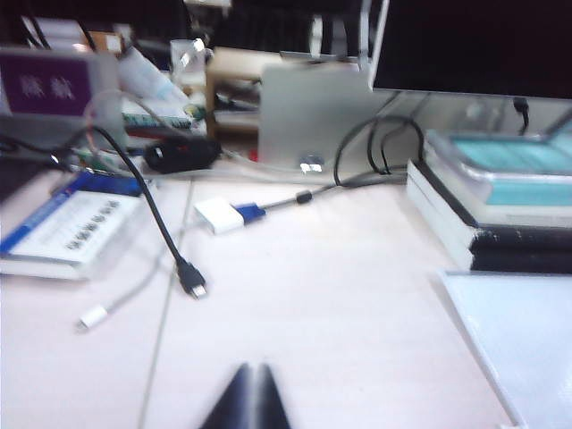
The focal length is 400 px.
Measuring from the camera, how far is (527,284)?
452 millimetres

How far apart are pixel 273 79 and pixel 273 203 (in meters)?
0.181

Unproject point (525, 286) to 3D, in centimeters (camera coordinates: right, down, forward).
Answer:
(25.4, 7.8, 44.8)

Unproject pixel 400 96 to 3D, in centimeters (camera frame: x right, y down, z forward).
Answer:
(15.5, -17.1, 58.8)

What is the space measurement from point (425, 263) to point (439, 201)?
0.095 meters

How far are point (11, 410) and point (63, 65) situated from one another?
0.430 meters

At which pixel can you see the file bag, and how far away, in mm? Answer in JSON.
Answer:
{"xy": [524, 348], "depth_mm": 370}

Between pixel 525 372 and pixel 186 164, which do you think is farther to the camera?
pixel 186 164

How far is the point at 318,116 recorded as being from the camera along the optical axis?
62.3 centimetres

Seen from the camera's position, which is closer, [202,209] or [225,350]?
[225,350]

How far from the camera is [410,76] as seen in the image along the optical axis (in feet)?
1.426

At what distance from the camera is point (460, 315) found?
0.398m

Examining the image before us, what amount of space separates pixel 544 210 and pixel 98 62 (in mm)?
584

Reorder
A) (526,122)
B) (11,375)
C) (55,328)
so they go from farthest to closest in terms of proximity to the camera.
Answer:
(526,122) → (55,328) → (11,375)

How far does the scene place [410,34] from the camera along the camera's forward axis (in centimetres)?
41.1

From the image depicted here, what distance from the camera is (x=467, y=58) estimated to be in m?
0.432

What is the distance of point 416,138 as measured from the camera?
2.072ft

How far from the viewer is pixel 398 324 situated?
384mm
